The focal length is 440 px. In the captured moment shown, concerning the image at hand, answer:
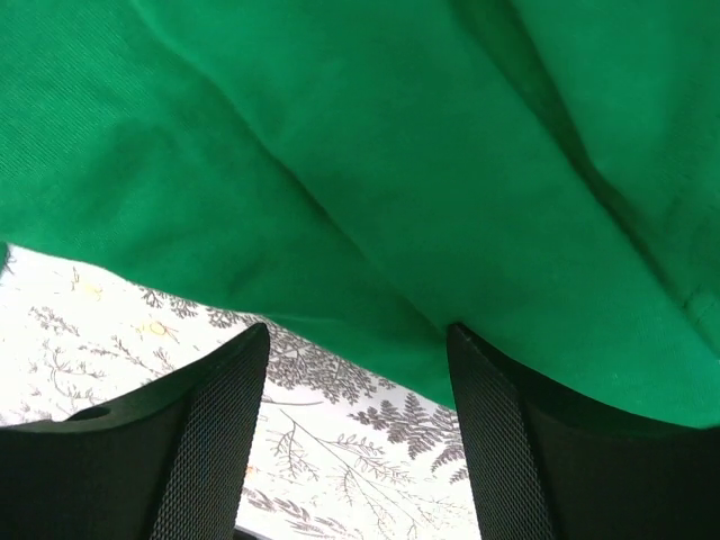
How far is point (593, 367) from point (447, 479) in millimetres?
111

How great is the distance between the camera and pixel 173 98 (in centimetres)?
10.8

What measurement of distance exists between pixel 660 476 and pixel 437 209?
7.7cm

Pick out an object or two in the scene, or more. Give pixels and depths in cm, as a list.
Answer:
- green t-shirt (394,169): 10.8 cm
- table cloth (339,444): 20.9 cm

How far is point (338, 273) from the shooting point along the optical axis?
5.26 inches

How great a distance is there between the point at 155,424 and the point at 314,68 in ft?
0.25

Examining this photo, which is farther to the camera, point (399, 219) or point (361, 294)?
point (361, 294)

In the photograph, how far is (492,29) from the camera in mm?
90

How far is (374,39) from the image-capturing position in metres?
0.09

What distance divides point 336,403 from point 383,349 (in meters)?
0.06

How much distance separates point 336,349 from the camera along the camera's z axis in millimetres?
153

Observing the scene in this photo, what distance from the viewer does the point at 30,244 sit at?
0.14 m

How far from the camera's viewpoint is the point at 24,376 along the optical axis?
0.22 metres

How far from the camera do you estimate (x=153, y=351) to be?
190 mm

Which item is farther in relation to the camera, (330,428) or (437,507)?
(437,507)

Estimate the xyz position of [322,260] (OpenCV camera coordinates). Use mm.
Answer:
(-11, -4, 131)

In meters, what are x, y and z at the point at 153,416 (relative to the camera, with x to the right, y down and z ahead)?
(-0.034, 0.023, 0.072)
